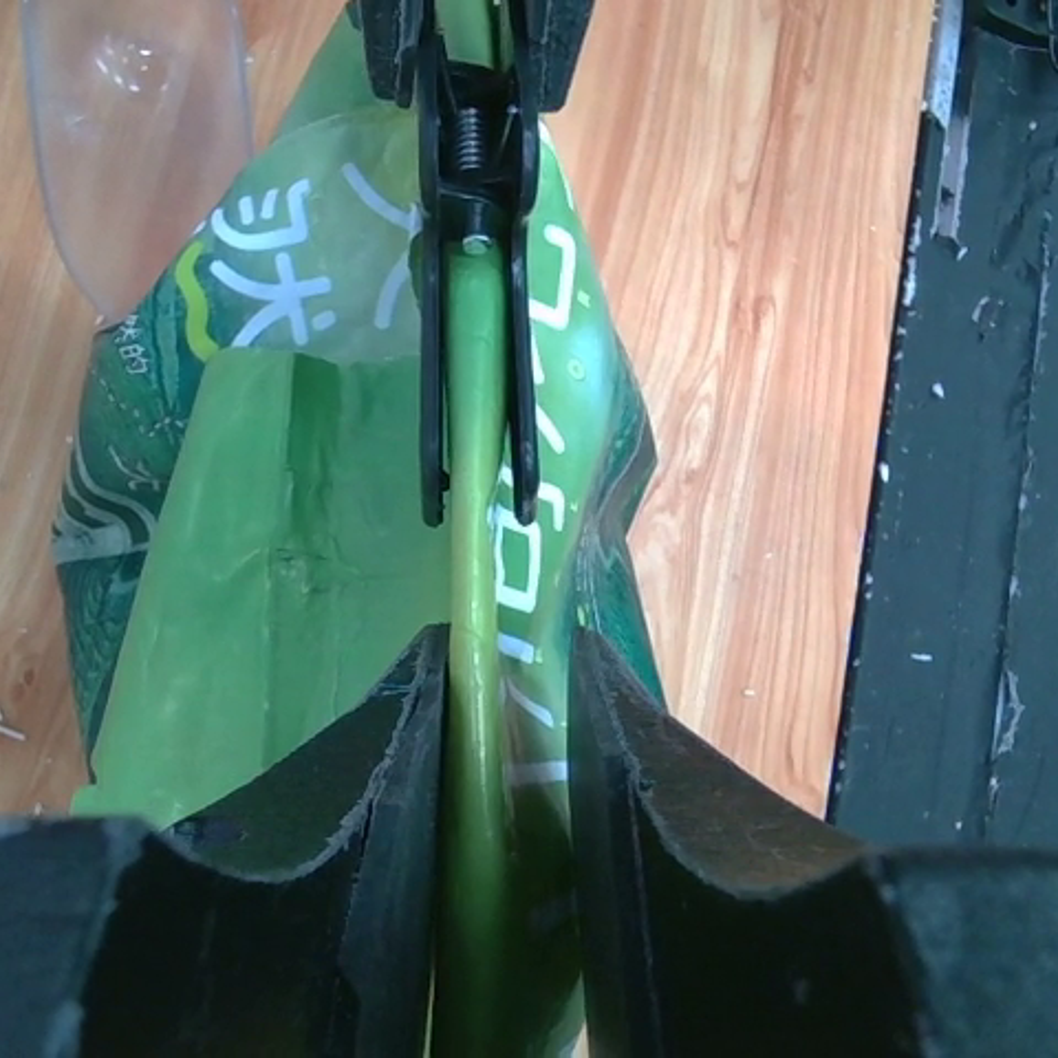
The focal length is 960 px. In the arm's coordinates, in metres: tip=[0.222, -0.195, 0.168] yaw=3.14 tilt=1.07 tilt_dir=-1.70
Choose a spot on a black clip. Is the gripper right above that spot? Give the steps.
Black clip: pixel (479, 144)
Where the gripper would land: (510, 650)
Gap right in the picture ≈ -0.011 m
Gap up in the picture ≈ 0.069 m
Picture right, in the arm's axes = (cos(yaw), sin(yaw)) = (cos(3.14), sin(3.14)) = (-1.000, 0.002)
Picture up, in the arm's axes = (-sin(yaw), cos(yaw)) = (-0.002, -1.000)
Move = gap right × picture right + gap up × picture up = -0.011 × (-1.000, 0.002) + 0.069 × (-0.002, -1.000) = (0.011, -0.069) m
Target = tip + move = (0.222, -0.195) + (0.011, -0.069) = (0.233, -0.264) m
Distance to move = √(0.011² + (-0.069)²) = 0.070 m
Lined up (within 0.02 m)? 0.070 ≥ 0.02, so no
